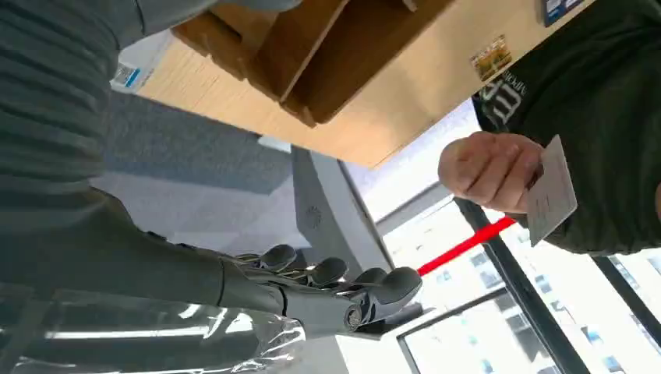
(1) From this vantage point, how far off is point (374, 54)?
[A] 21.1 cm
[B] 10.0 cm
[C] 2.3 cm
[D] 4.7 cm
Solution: A
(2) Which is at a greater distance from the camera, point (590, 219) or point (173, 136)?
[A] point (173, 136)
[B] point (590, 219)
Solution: A
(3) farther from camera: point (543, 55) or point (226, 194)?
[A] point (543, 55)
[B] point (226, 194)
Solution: B
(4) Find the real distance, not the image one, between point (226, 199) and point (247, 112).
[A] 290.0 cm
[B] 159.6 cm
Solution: B
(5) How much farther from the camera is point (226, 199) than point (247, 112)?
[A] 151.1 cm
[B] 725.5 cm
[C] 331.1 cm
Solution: A
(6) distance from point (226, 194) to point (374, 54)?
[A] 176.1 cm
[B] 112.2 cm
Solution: A
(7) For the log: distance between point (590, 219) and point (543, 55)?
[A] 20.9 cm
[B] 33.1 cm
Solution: B
